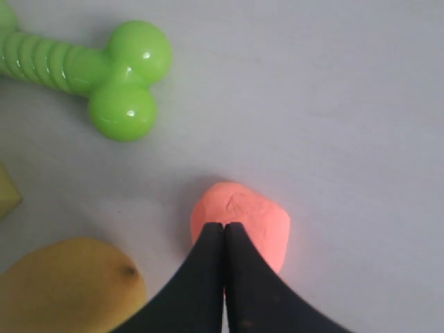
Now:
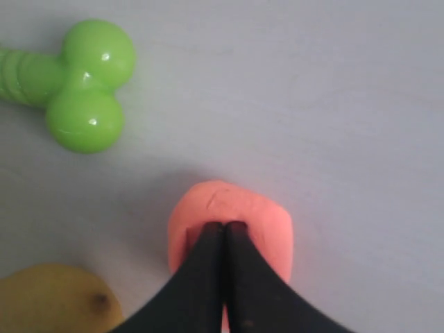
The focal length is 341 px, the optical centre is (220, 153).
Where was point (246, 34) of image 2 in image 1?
[274, 43]
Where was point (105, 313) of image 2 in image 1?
[133, 285]
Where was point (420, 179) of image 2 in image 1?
[424, 186]
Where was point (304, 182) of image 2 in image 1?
[318, 182]
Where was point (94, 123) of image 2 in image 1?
[132, 114]
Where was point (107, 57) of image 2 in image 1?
[147, 56]
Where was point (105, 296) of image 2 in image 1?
[133, 269]
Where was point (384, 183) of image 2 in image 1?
[391, 188]
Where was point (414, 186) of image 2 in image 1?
[418, 192]
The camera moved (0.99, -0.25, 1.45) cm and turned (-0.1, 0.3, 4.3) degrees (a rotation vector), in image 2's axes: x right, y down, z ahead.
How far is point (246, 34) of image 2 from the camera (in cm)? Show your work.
Same point in image 1: (274, 43)
Lens distortion: small
Without the rotation = (274, 43) rotated by (0.1, -0.3, -4.3) degrees = (264, 39)
Shift in x = 264 - 246 = 18 px
Pixels from centre = 264 - 220 = 44 px
Depth = (focal length * move right - pixels from centre * move ahead) / shift = (341 * 0.99 - 44 * 1.45) / 18 = (337.59 - 63.8) / 18 = 273.79 / 18 = 15.2 cm
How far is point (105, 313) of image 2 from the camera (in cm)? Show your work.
Same point in image 1: (133, 285)
Lens distortion: small
Without the rotation = (133, 285) rotated by (0.1, -0.3, -4.3) degrees = (141, 291)
Shift in x = 141 - 105 = 36 px
Pixels from centre = 141 - 220 = -79 px
Depth = (focal length * move right - pixels from centre * move ahead) / shift = (341 * 0.99 - (-79) * 1.45) / 36 = (337.59 - (-114.55)) / 36 = 452.14 / 36 = 12.6 cm
